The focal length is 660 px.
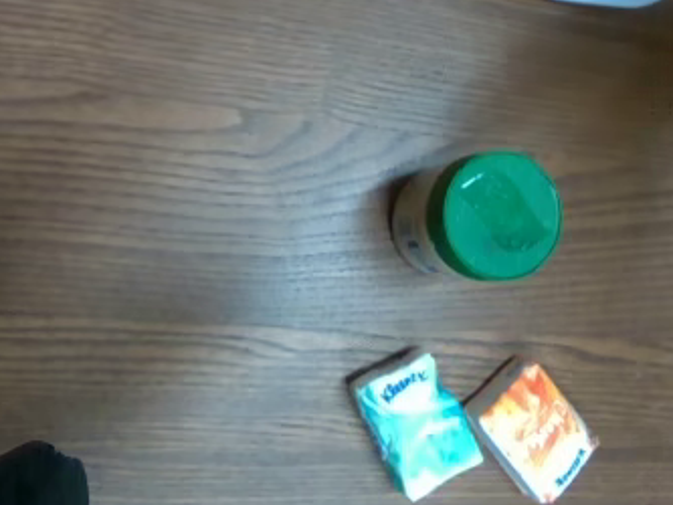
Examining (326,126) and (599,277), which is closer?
(326,126)

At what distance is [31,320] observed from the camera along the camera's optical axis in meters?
0.36

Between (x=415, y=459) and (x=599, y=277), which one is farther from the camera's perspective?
(x=599, y=277)

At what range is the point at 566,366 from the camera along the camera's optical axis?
1.388ft

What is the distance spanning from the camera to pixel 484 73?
411 millimetres

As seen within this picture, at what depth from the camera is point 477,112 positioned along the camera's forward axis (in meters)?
0.41

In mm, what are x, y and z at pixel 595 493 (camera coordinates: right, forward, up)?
(173, 428, -162)

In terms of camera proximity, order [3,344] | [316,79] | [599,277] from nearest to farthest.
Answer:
[3,344], [316,79], [599,277]

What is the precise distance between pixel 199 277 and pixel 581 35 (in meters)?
0.29

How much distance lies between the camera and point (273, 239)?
0.38 m

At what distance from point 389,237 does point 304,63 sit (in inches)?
4.49

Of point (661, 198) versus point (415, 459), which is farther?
point (661, 198)

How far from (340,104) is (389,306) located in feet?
0.41

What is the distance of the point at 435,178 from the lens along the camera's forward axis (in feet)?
1.10

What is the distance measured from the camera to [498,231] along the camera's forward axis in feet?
1.05

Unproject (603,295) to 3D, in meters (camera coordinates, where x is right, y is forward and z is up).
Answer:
(0.179, 0.429, -0.029)

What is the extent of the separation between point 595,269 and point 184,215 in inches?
10.41

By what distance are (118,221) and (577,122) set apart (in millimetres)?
293

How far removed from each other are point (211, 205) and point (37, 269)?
0.10m

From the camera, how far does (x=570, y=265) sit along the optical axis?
424mm

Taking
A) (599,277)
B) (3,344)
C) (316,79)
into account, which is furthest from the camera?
(599,277)

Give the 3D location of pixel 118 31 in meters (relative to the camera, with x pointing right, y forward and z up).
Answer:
(-0.119, 0.366, 0.121)

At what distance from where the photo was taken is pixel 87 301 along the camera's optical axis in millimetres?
363
